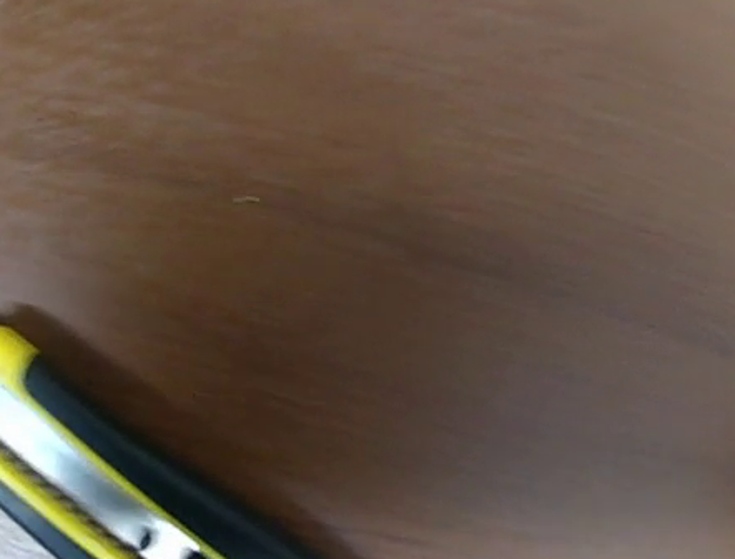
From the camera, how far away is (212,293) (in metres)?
0.14

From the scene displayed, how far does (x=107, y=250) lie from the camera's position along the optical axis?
5.41 inches

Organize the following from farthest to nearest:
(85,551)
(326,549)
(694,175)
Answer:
(694,175), (326,549), (85,551)

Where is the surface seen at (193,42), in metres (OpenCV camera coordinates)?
(-0.036, -0.051, 0.140)

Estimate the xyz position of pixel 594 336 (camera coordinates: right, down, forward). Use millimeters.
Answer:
(57, 14, 167)

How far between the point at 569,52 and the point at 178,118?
0.316ft

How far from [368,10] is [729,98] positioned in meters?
0.11

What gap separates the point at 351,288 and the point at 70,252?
6.0 centimetres

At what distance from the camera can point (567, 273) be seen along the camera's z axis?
0.17 meters

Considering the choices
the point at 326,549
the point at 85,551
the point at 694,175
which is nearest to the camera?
the point at 85,551

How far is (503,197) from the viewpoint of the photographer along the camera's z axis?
0.523 ft

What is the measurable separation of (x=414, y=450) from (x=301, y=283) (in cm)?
4.6

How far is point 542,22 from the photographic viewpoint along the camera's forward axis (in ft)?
0.53

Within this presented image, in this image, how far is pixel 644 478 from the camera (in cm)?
17.4

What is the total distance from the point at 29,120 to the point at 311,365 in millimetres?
80

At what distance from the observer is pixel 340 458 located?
0.15m

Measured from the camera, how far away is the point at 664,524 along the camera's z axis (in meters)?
0.18

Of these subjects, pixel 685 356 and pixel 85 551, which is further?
pixel 685 356

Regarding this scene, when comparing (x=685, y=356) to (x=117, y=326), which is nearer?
(x=117, y=326)

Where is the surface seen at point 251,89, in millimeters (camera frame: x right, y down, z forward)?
(-24, -40, 144)

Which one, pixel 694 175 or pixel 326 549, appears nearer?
pixel 326 549

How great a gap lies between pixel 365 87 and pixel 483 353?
0.07m

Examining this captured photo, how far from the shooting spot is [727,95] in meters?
0.18
